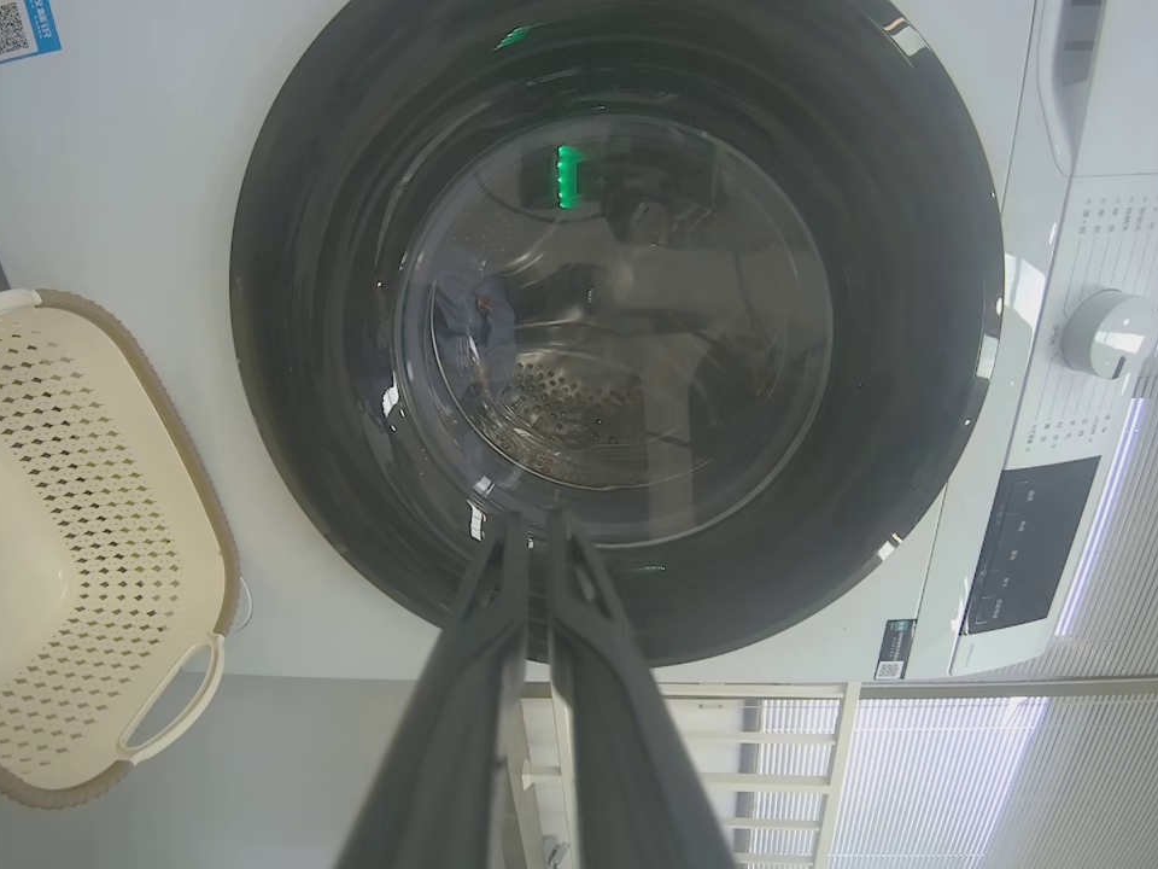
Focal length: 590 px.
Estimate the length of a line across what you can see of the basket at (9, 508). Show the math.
True size ≈ 27.5 cm
Edges: (9, 291), (9, 795)
Size in the image = 795 - 291 = 504 px
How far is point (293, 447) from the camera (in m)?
0.396
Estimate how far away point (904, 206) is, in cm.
32.3
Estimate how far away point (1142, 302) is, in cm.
35.0
